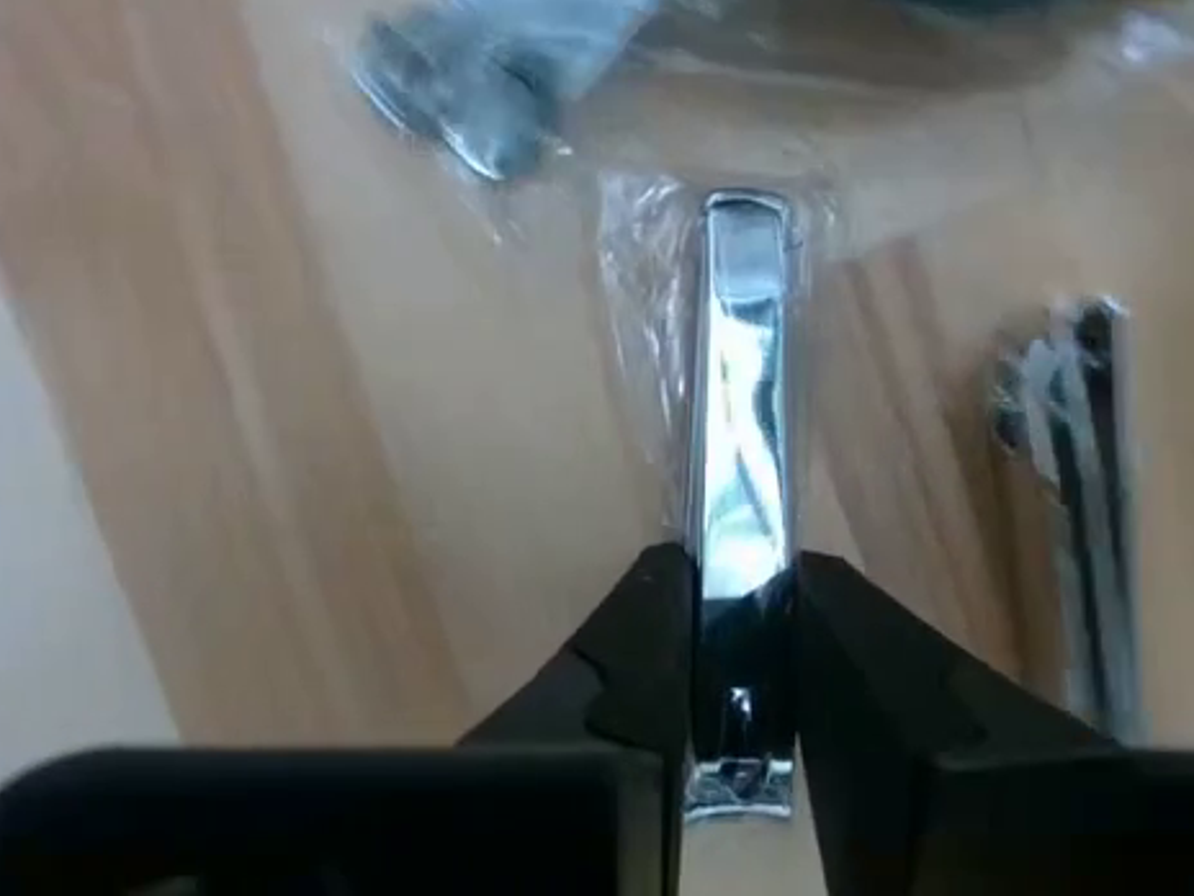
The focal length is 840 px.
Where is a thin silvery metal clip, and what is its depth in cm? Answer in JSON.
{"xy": [742, 498], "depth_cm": 9.7}
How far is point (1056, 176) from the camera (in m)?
0.104
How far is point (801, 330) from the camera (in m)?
0.101
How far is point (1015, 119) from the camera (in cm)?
10.3
